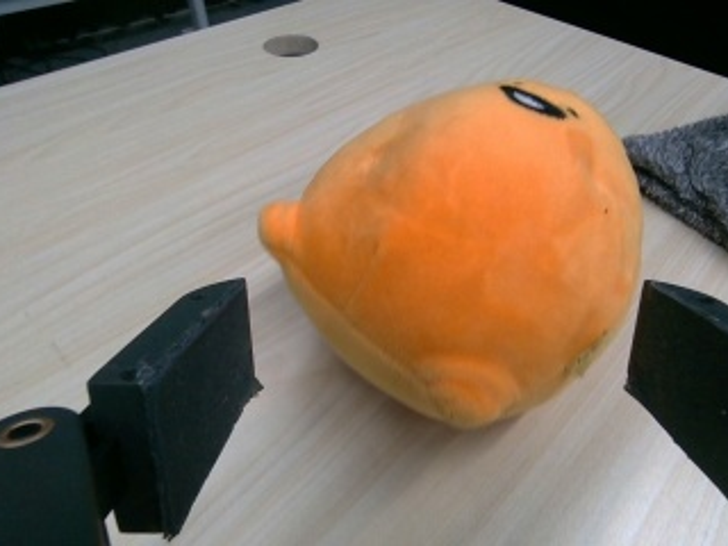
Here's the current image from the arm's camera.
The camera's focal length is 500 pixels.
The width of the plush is 0.105m.
